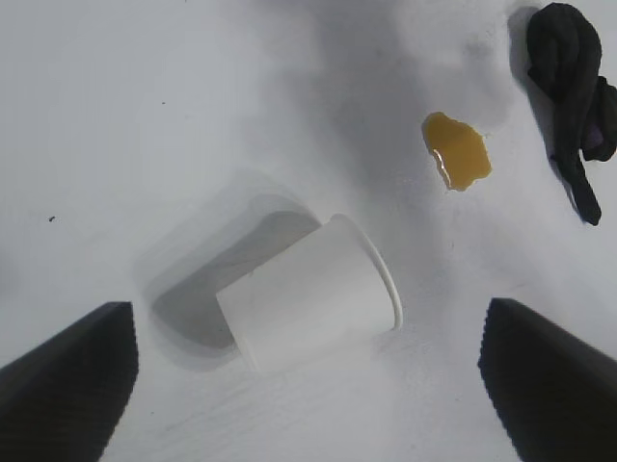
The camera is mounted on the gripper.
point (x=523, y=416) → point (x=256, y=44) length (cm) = 22.5
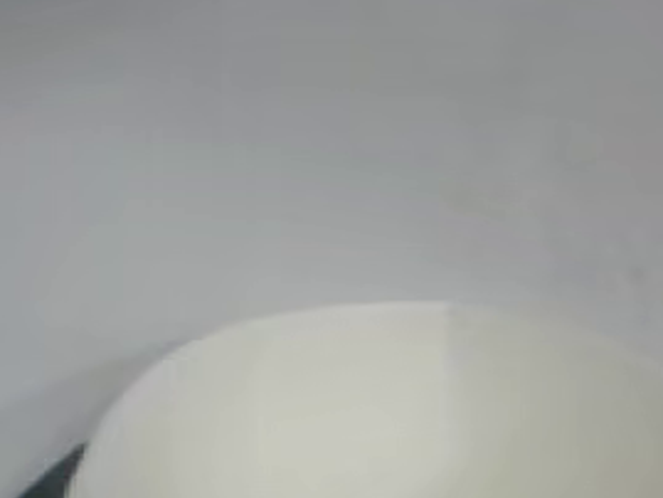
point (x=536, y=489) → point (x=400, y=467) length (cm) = 1.5
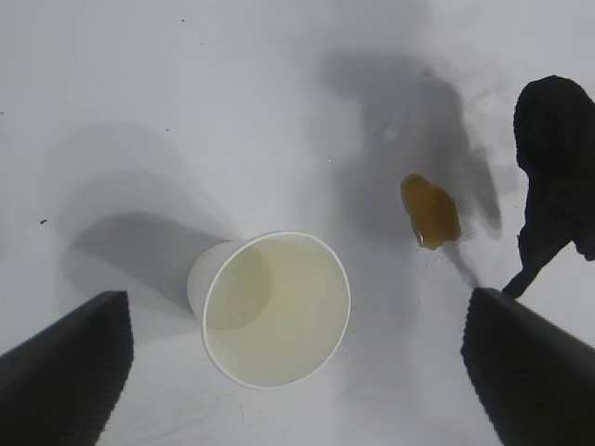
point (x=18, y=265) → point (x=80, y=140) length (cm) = 6.7
